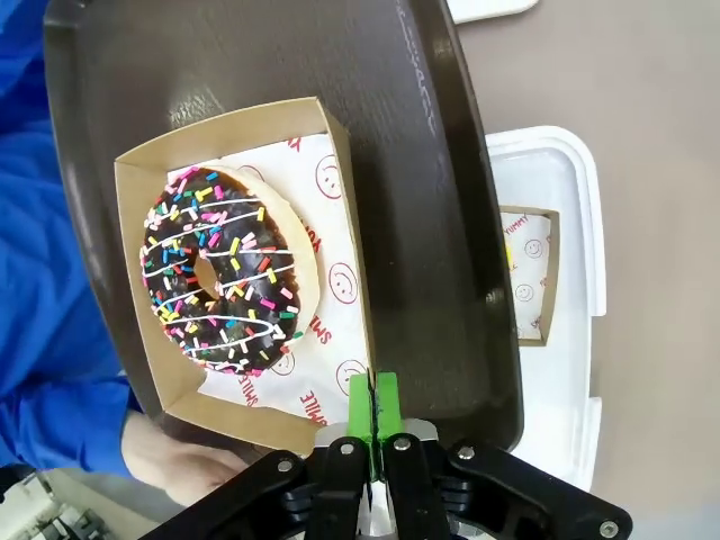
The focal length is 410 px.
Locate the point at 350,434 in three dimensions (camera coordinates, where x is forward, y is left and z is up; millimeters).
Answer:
(112, 3, -46)

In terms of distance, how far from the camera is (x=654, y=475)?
1.275 feet

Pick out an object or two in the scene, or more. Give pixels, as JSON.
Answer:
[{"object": "cardboard box", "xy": [327, 158]}]

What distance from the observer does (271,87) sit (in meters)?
0.18

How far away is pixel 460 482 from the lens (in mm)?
90

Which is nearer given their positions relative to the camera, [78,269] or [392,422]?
[392,422]

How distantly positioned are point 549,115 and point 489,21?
0.338 feet

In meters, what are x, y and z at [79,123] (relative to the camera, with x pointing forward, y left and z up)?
(0.227, 0.199, 0.108)

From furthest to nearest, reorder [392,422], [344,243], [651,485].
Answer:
1. [651,485]
2. [344,243]
3. [392,422]

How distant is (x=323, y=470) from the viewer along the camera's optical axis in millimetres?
93

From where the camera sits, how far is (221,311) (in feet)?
0.53

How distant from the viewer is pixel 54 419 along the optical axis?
308 mm

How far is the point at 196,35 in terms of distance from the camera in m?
0.18

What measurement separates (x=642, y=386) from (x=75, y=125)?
23.01 inches

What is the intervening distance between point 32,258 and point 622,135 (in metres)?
0.58

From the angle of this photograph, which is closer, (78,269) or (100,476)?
(78,269)

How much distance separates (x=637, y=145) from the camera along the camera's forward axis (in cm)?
30.1

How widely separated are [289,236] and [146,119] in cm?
14.1
